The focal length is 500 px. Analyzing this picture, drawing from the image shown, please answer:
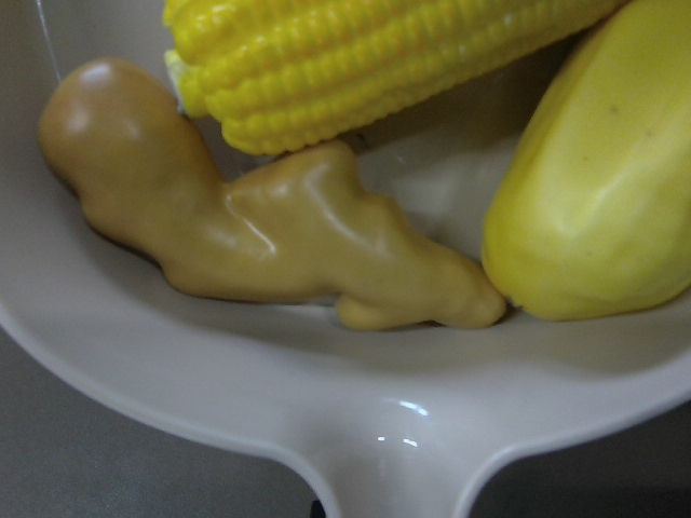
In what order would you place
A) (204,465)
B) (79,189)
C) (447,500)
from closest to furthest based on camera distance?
(447,500) → (79,189) → (204,465)

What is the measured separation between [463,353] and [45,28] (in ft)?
0.533

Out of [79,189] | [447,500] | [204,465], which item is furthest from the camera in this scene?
[204,465]

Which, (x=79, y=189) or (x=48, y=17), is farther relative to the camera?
(x=48, y=17)

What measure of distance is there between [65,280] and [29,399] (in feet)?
0.332

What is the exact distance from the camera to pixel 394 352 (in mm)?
143

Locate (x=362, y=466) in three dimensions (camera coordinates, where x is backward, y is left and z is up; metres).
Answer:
(-0.118, -0.004, -0.048)

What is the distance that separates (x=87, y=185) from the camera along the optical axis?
0.132 m

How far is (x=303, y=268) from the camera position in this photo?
13.8 centimetres

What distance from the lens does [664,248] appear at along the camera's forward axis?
115 mm

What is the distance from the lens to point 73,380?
107 millimetres

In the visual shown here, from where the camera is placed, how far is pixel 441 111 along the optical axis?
6.20 inches

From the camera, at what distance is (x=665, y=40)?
0.366 ft

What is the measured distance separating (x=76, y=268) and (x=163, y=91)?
5.2 centimetres

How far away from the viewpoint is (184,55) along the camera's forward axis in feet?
0.398

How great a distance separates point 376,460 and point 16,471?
0.565 feet

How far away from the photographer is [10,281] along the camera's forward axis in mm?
116

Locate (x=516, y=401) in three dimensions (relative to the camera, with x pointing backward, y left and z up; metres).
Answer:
(-0.121, -0.041, -0.034)

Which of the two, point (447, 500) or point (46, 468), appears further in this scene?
point (46, 468)

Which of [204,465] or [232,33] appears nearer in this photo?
[232,33]

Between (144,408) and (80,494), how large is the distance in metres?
0.138

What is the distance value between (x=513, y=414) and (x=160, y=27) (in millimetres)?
150

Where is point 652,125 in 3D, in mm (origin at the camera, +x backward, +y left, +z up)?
(-113, -69, 31)
